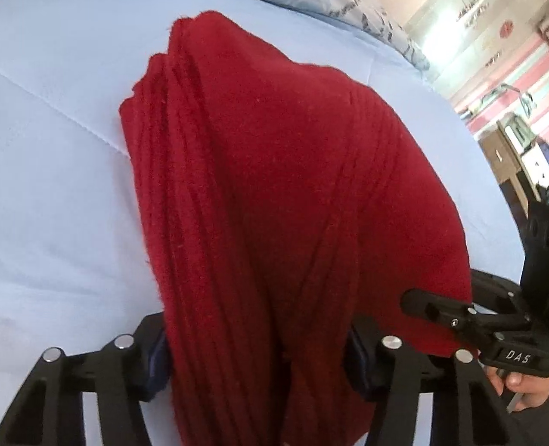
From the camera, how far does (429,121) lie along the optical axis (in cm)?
54.5

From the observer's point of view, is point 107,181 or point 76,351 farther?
point 107,181

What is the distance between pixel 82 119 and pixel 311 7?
0.612 meters

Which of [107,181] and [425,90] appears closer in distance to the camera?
[107,181]

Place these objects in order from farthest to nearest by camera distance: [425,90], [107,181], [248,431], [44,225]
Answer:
[425,90]
[107,181]
[44,225]
[248,431]

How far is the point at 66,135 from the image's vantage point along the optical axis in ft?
0.406

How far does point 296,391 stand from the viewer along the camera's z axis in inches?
3.23

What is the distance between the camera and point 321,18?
523mm

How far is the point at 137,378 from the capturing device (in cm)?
6.1

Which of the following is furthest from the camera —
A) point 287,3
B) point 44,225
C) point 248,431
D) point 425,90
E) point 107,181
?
point 425,90

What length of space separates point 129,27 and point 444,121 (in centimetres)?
85.4

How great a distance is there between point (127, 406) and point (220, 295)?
0.050 m

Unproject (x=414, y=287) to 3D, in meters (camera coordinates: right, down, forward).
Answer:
(0.088, 0.040, 0.147)

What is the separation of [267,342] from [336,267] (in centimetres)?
3.7

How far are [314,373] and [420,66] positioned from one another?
130.6cm

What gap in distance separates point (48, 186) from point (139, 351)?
110 mm

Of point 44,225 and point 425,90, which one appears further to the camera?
point 425,90

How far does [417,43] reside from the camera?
118.2 centimetres

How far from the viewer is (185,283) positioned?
8.9 centimetres

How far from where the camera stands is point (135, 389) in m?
0.058

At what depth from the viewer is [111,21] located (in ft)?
0.623

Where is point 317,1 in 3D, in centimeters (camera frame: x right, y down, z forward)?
(11.5, -53.2, 46.7)

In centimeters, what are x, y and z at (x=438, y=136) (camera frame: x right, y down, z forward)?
(40.2, -20.7, 53.0)
